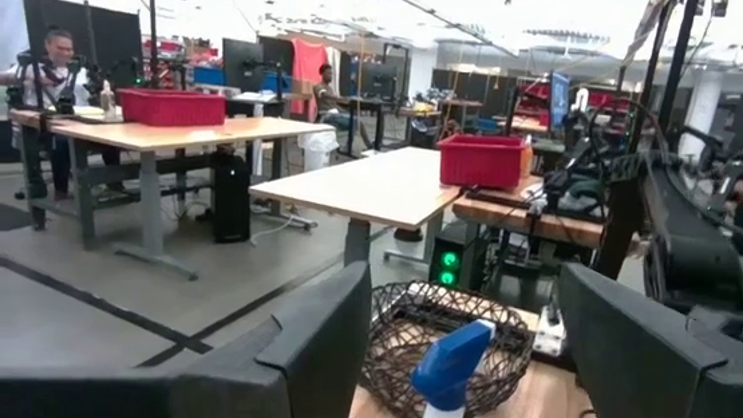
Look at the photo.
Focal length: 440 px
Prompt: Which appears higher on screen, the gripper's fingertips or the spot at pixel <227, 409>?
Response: the gripper's fingertips

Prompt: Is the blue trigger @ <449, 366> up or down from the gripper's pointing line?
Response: down

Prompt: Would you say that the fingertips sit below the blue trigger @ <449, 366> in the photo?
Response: no

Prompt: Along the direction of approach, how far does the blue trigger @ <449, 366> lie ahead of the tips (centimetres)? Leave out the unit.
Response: 19.6

